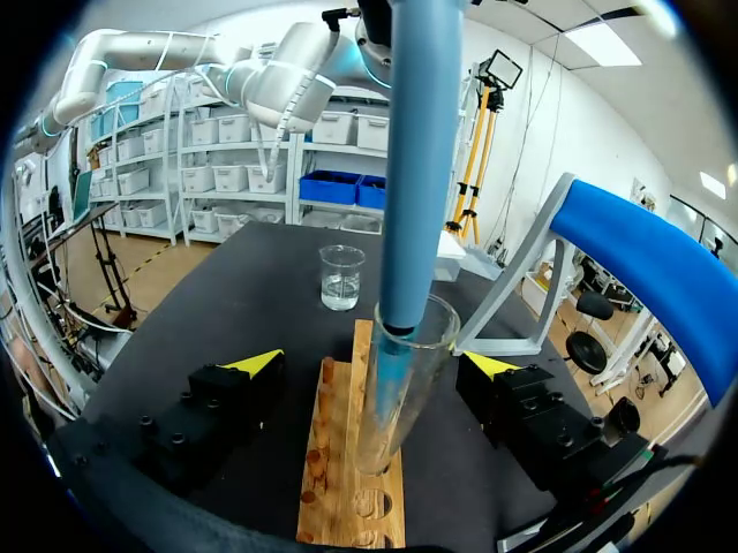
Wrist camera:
Question: From where the camera stands, is the spot at (507,342) or the spot at (476,209) closer?
Answer: the spot at (507,342)

Question: What's the straight distance from the spot at (285,135) over to the spot at (294,294)?
Answer: ~174.8 cm

Question: What distance is the spot at (288,226) from the camera at?
Answer: ~63.2 cm

Question: How far is the spot at (261,441) from the spot at (476,209)?
Answer: ~250.1 cm

Question: What's the range from the camera to the spot at (261,441)?
Answer: ~17.1 cm

Question: does the spot at (294,294) exceed 20 cm in distance from the camera
Answer: yes

